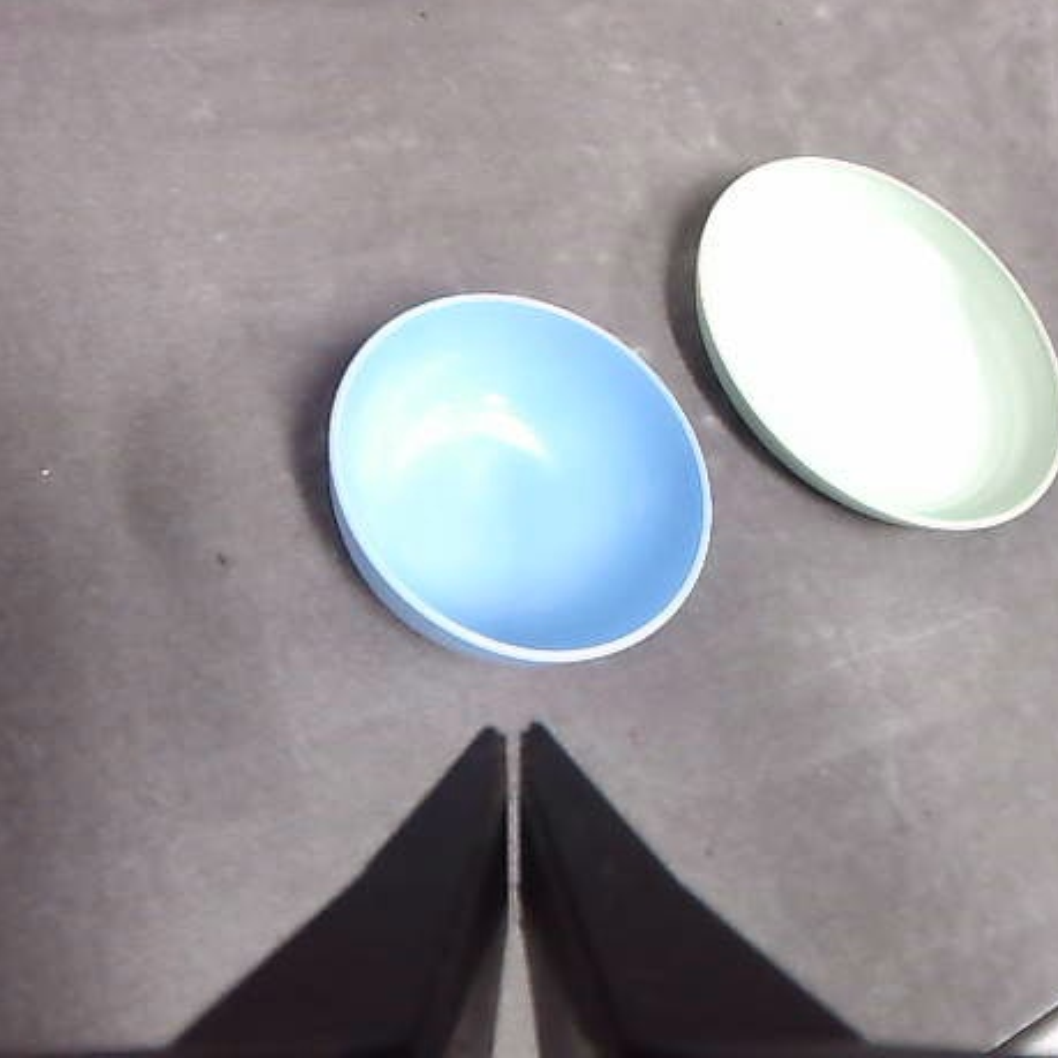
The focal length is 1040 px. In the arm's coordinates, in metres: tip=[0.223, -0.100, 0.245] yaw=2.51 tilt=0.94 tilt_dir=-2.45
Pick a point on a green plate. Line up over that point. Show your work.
Green plate: pixel (879, 339)
Where the gripper would land: (282, 986)
Gap right in the picture ≈ 0.255 m
Gap up in the picture ≈ 0.297 m
Picture right, in the arm's axes = (cos(yaw), sin(yaw)) = (cos(2.51), sin(2.51)) = (-0.807, 0.590)
Picture up, in the arm's axes = (-sin(yaw), cos(yaw)) = (-0.590, -0.807)
Move = gap right × picture right + gap up × picture up = 0.255 × (-0.807, 0.590) + 0.297 × (-0.590, -0.807) = (-0.381, -0.089) m
Target = tip + move = (0.223, -0.100) + (-0.381, -0.089) = (-0.158, -0.189) m
Length of the move = √((-0.381)² + (-0.089)²) = 0.391 m
Lined up to begin with (within 0.02 m)? 0.391 ≥ 0.02, so no
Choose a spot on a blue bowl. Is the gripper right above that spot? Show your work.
Blue bowl: pixel (517, 475)
Where the gripper would land: (282, 986)
Gap right in the picture ≈ 0.065 m
Gap up in the picture ≈ 0.177 m
Picture right, in the arm's axes = (cos(yaw), sin(yaw)) = (cos(2.51), sin(2.51)) = (-0.807, 0.590)
Picture up, in the arm's axes = (-sin(yaw), cos(yaw)) = (-0.590, -0.807)
Move = gap right × picture right + gap up × picture up = 0.065 × (-0.807, 0.590) + 0.177 × (-0.590, -0.807) = (-0.157, -0.104) m
Target = tip + move = (0.223, -0.100) + (-0.157, -0.104) = (0.066, -0.204) m
Length of the move = √((-0.157)² + (-0.104)²) = 0.188 m
Lined up (within 0.02 m)? 0.188 ≥ 0.02, so no
